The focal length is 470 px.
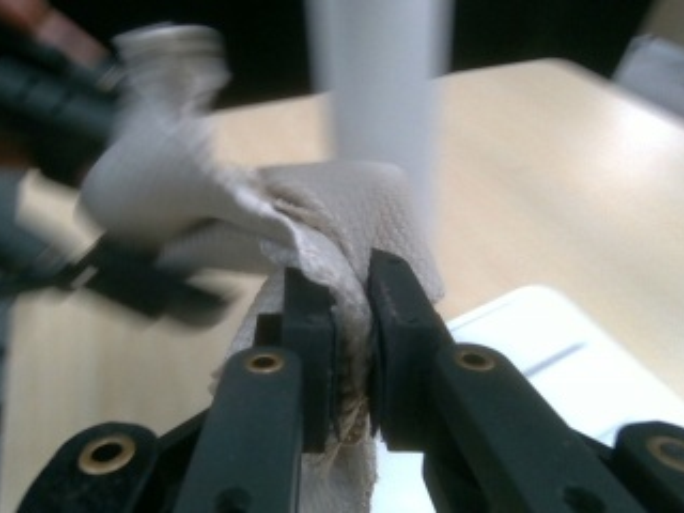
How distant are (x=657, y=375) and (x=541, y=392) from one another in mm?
82

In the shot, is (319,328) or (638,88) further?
(638,88)

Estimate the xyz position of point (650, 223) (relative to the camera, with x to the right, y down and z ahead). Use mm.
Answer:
(228, -25, 364)

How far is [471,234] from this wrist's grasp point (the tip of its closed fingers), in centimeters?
24.8

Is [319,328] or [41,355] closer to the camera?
[319,328]

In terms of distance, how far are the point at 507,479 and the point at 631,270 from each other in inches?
12.94

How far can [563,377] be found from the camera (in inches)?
9.42

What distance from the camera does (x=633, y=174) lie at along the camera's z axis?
41.3cm

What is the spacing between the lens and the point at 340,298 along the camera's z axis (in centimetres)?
8.1

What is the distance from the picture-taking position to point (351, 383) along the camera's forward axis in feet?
0.261

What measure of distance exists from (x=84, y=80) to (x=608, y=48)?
1427mm

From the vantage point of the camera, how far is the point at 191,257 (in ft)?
0.391

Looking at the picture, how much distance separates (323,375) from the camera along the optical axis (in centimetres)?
7.2

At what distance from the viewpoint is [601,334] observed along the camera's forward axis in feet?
0.930

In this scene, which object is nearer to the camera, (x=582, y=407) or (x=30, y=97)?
(x=30, y=97)

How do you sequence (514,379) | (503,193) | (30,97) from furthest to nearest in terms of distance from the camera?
(503,193)
(30,97)
(514,379)

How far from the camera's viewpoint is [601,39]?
4.098 ft

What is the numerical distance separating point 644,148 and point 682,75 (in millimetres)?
2240

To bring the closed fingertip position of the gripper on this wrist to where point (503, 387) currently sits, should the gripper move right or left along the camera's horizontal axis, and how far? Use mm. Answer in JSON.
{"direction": "right", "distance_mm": 22}

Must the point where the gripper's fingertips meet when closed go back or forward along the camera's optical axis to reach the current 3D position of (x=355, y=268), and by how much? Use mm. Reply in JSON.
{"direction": "back", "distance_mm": 22}

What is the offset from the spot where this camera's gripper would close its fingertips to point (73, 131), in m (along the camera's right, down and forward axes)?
(-0.081, -0.045, 0.023)

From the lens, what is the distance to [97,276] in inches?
4.90

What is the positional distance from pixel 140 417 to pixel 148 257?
0.141 metres

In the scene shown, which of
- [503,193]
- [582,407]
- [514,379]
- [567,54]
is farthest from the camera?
[567,54]

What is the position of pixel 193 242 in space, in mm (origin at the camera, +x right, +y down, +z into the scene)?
(-38, -4, 115)

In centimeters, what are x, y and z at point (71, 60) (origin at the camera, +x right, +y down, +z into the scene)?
(-8.5, -6.1, 13.8)

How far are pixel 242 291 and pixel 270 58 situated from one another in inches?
39.43
